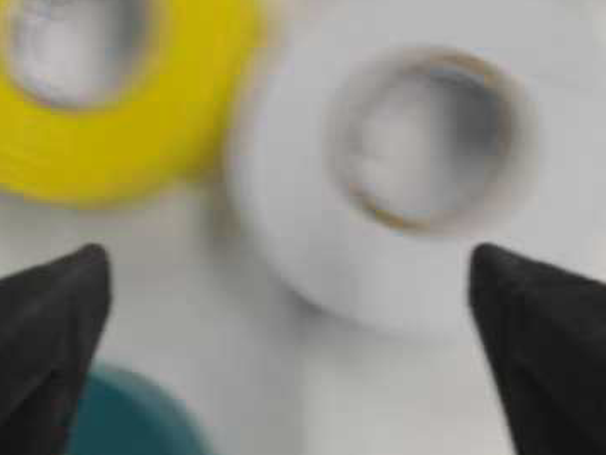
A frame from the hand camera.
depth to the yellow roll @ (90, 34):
0.24 metres
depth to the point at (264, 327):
0.22 metres
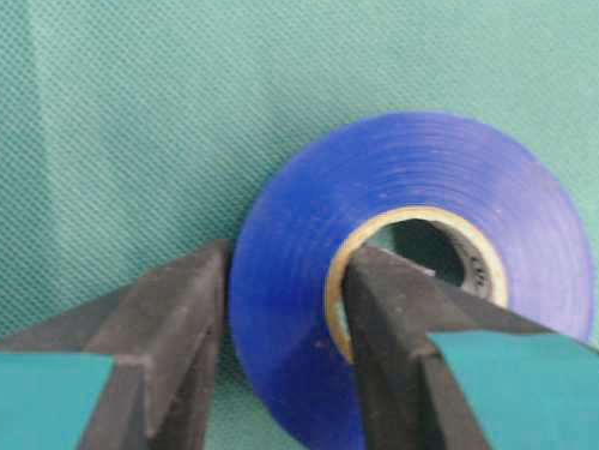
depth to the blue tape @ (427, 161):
0.14 metres
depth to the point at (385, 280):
0.12 metres
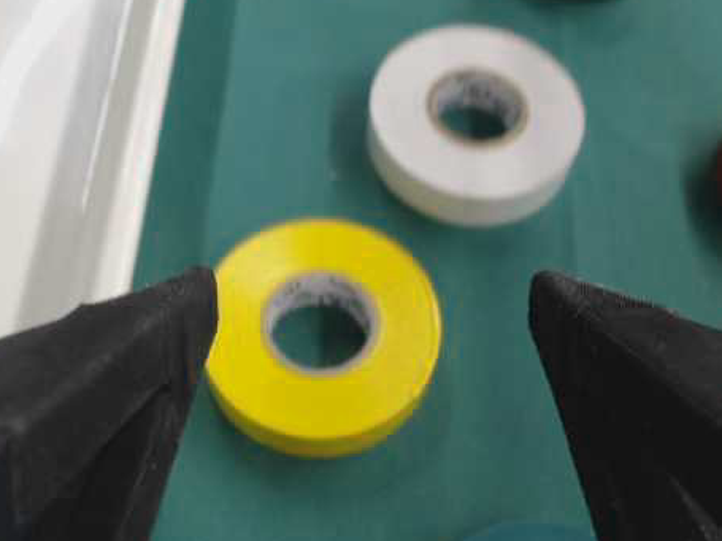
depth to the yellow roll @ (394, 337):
0.31 metres
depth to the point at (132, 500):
0.13 metres
